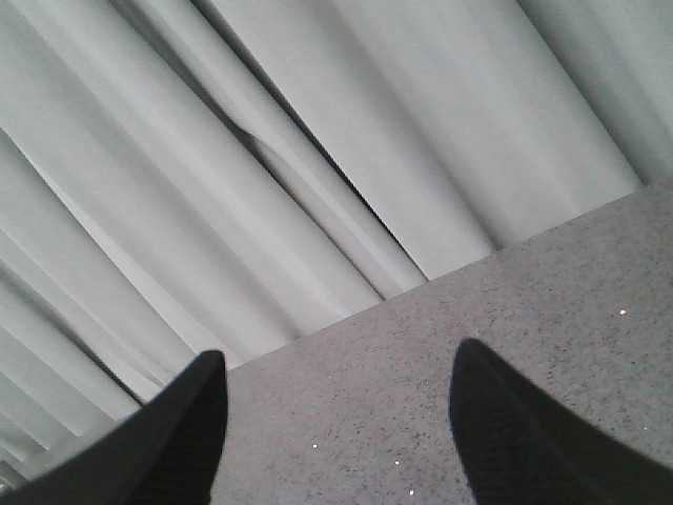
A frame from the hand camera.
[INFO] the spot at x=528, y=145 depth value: 0.554 m.
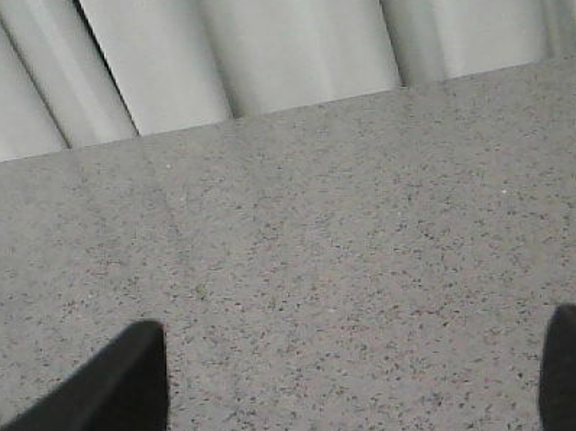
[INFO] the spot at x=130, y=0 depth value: 0.637 m.
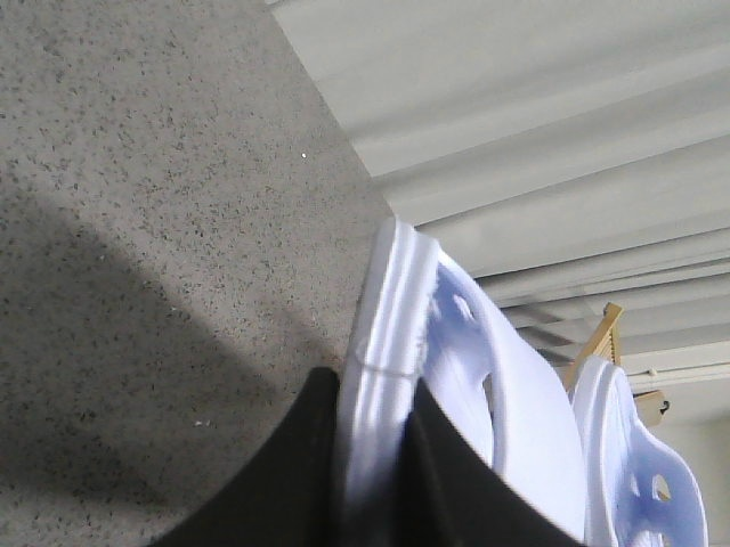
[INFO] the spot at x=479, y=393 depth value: 0.156 m.
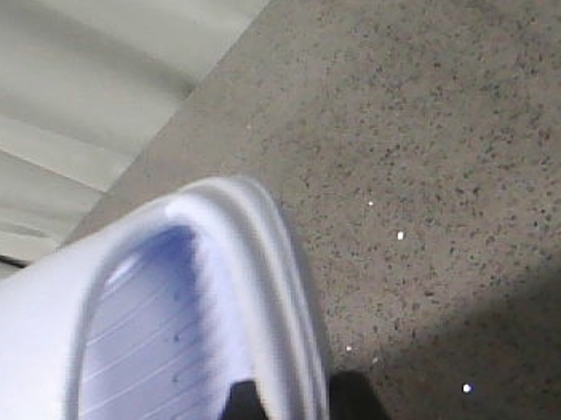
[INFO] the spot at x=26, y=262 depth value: 1.052 m.
